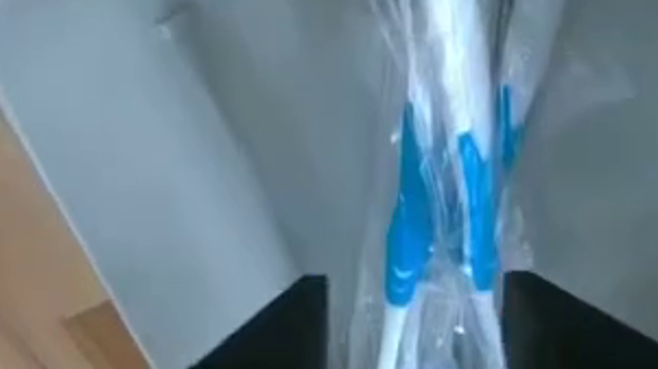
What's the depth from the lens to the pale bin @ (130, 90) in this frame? 16.9 cm
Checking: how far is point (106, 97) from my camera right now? 15.7 cm
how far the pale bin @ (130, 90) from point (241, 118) 4.9 cm
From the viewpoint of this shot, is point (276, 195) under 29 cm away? Yes
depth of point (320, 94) 20.6 cm
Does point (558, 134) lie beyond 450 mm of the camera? No
